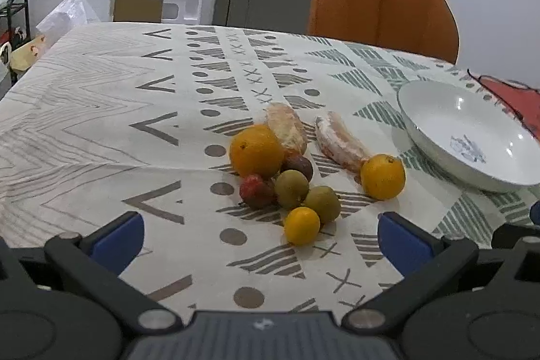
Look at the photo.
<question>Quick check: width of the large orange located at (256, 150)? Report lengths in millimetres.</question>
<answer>about 40 mm</answer>
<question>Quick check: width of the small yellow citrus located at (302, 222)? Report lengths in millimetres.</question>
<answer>about 24 mm</answer>
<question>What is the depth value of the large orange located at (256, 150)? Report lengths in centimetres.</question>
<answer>about 26.1 cm</answer>
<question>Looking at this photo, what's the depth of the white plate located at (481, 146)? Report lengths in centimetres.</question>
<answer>about 38.3 cm</answer>
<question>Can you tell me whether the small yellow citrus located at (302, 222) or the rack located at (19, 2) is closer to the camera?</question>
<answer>the small yellow citrus</answer>
